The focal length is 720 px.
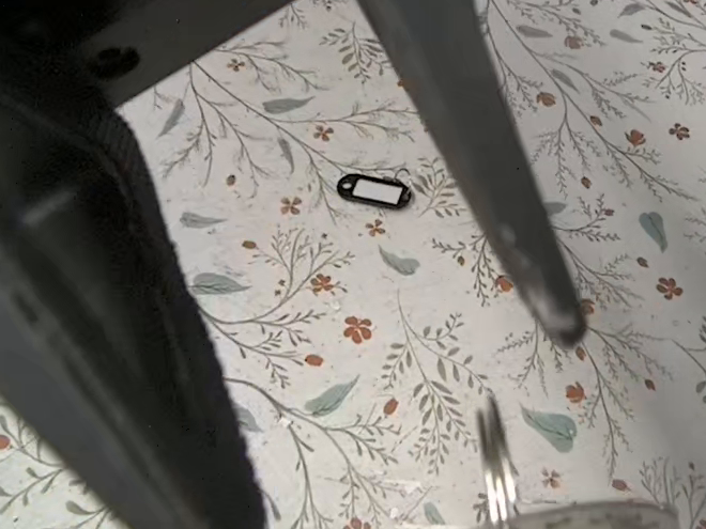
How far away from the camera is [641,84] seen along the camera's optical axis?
0.542 metres

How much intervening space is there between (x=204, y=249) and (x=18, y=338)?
38.3 centimetres

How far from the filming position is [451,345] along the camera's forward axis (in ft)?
1.385

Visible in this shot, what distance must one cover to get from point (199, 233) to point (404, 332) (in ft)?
0.446

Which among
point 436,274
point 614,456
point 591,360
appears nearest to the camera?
point 614,456

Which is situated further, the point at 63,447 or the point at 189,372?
the point at 189,372

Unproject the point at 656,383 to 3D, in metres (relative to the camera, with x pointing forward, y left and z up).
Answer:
(0.406, -0.180, -0.067)

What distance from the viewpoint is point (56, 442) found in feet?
0.260

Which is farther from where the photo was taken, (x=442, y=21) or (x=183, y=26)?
(x=183, y=26)

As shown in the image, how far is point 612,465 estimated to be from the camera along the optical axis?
0.382m

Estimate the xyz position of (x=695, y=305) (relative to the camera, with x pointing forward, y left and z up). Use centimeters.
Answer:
(43.3, -22.1, -2.6)

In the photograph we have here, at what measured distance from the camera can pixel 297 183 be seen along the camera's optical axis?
1.593 ft

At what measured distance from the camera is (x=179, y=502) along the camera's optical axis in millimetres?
81

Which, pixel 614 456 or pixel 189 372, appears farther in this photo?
pixel 614 456

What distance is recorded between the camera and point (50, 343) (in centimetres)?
7.8

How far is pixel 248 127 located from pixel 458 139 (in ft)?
1.480

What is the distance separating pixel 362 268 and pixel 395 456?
11.1 cm

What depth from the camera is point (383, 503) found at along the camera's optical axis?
1.238ft

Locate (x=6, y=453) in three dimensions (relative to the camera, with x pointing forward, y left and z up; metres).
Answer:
(0.397, 0.155, -0.081)

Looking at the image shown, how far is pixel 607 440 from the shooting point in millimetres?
390

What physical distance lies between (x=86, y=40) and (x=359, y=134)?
1.310ft

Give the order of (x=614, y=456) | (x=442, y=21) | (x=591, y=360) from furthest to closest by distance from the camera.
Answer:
(x=591, y=360)
(x=614, y=456)
(x=442, y=21)
